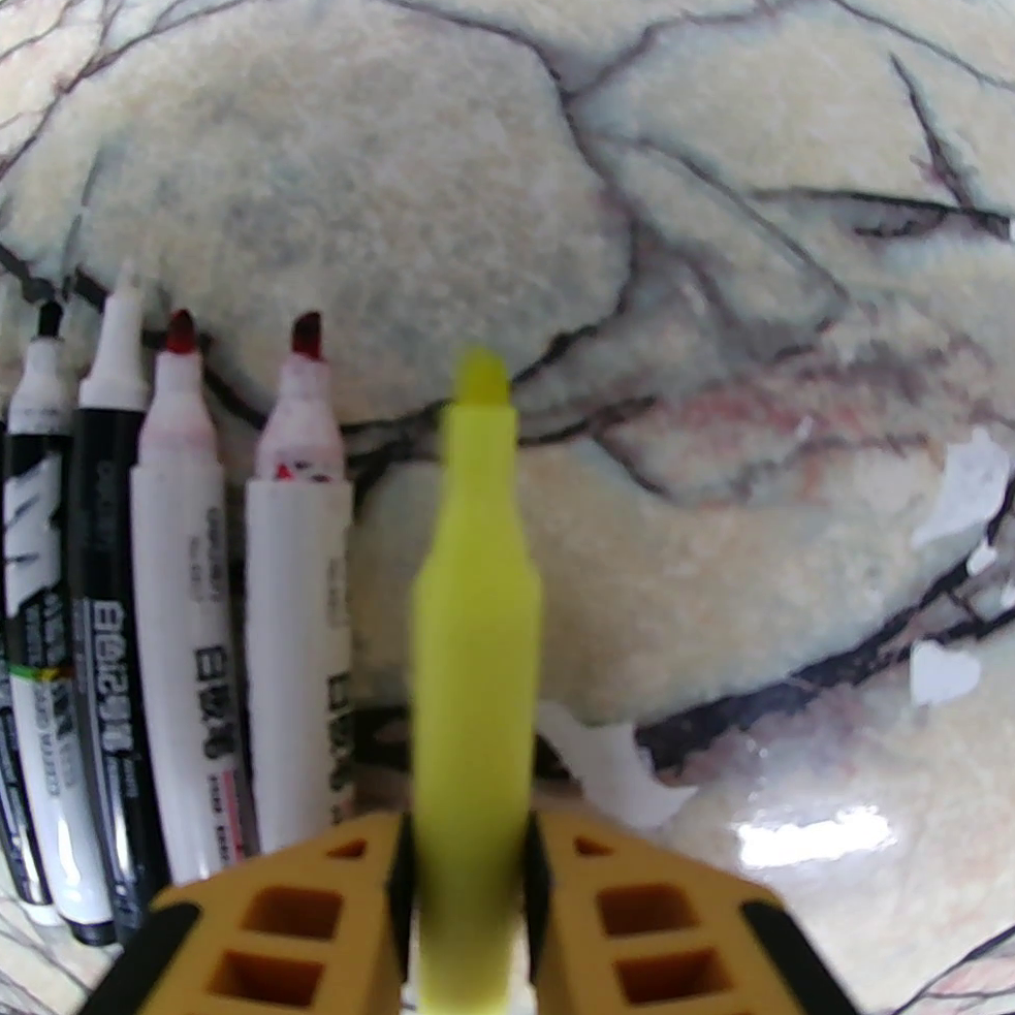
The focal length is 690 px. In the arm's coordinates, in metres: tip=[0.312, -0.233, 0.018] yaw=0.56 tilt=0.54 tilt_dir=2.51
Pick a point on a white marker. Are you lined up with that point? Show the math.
White marker: pixel (180, 526)
Spot straight below the gripper: (436, 814)
Gap right in the picture ~ -0.038 m
Gap up in the picture ~ 0.041 m
Picture right, in the arm's axes = (cos(yaw), sin(yaw)) = (cos(0.56), sin(0.56)) = (0.847, 0.531)
Picture up, in the arm's axes = (-sin(yaw), cos(yaw)) = (-0.531, 0.847)
Move = gap right * picture right + gap up * picture up = -0.038 * (0.847, 0.531) + 0.041 * (-0.531, 0.847) = (-0.054, 0.015) m
Goal = tip + move = (0.312, -0.233) + (-0.054, 0.015) = (0.258, -0.218) m
Distance to move = sqrt((-0.054)**2 + 0.015**2) = 0.056 m
Lined up (within 0.02 m)? 0.056 >= 0.02, so no
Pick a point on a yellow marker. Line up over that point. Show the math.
Yellow marker: pixel (477, 584)
Spot straight below the gripper: (436, 814)
Gap right in the picture ~ 0.008 m
Gap up in the picture ~ 0.035 m
Picture right, in the arm's axes = (cos(yaw), sin(yaw)) = (cos(0.56), sin(0.56)) = (0.847, 0.531)
Picture up, in the arm's axes = (-sin(yaw), cos(yaw)) = (-0.531, 0.847)
Move = gap right * picture right + gap up * picture up = 0.008 * (0.847, 0.531) + 0.035 * (-0.531, 0.847) = (-0.012, 0.034) m
Goal = tip + move = (0.312, -0.233) + (-0.012, 0.034) = (0.300, -0.199) m
Distance to move = sqrt((-0.012)**2 + 0.034**2) = 0.036 m
Lined up before moving (within 0.02 m)? 0.036 >= 0.02, so no
